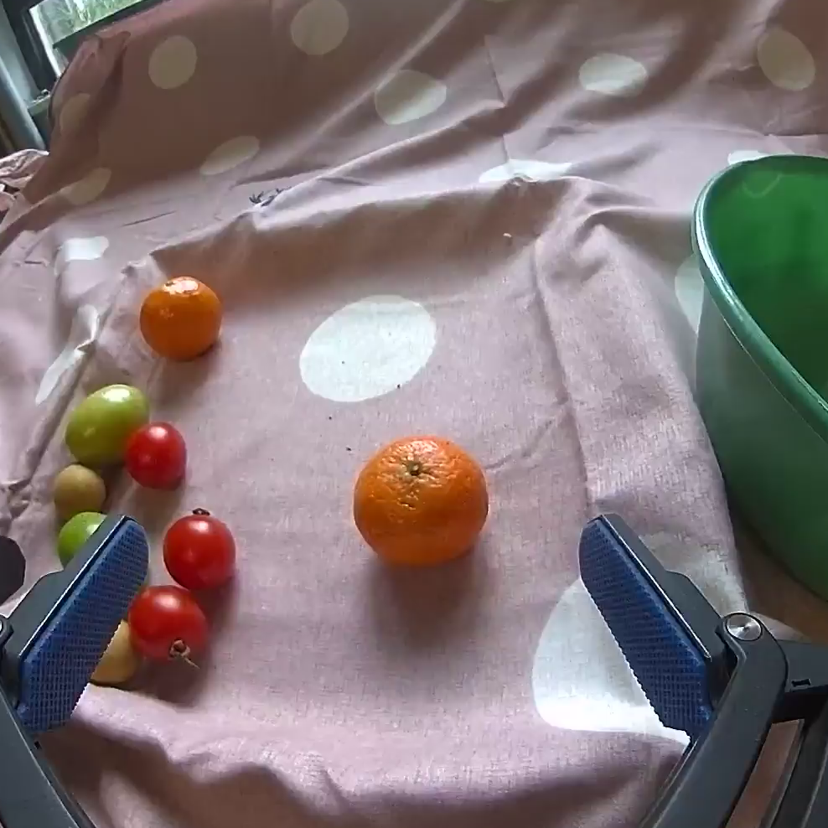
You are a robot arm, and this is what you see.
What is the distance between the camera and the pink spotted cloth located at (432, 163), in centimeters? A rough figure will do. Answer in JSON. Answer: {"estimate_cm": 37}
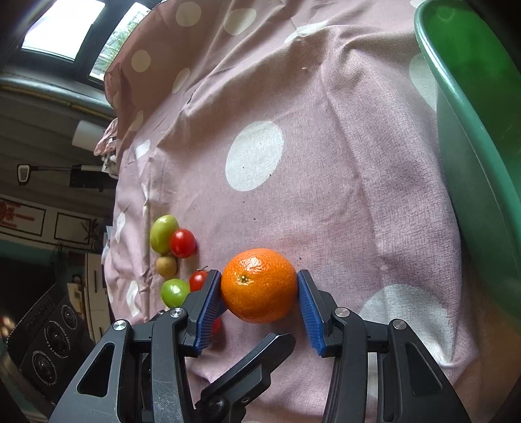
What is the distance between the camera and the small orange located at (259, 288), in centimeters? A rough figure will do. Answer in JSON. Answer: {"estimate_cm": 10}
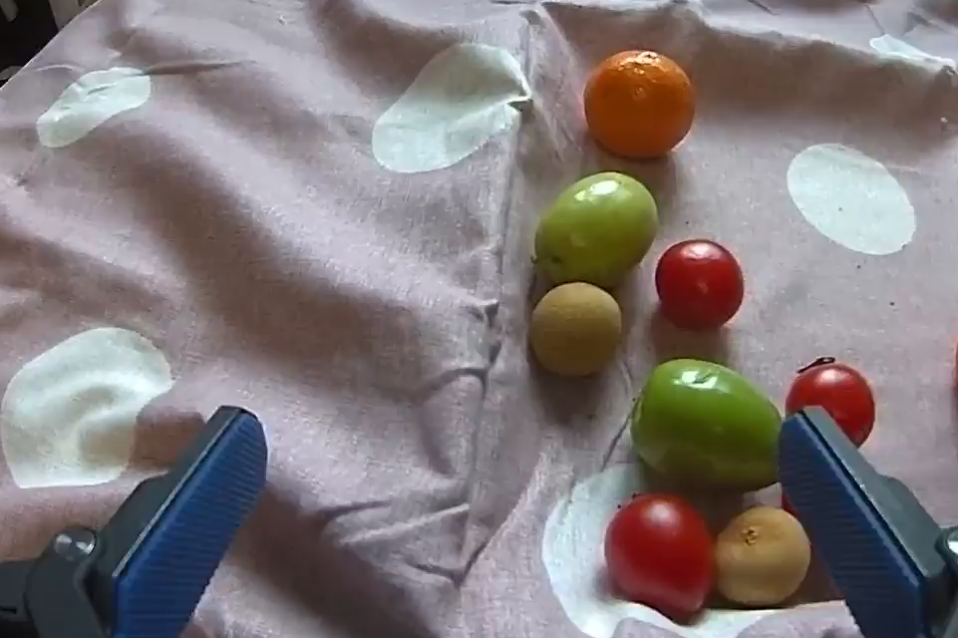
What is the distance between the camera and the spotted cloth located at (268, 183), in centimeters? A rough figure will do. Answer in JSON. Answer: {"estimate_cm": 21}
